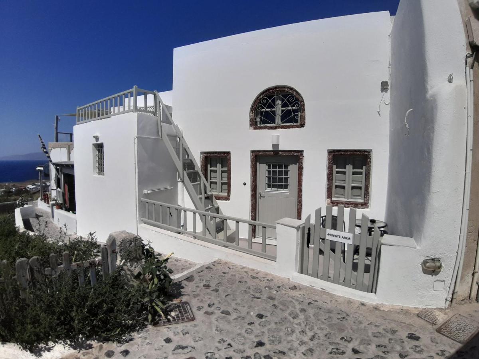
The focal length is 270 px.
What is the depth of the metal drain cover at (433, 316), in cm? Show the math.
Edge pixels: (421, 310), (443, 321)
Actual size ≈ 30.4 cm
Size in pixels = sqrt((443 - 421)^2 + (321 - 310)^2) = 25 px
Distance = focal length * actual size / size in pixels = 270 * 30.4 / 25 = 328.3 cm
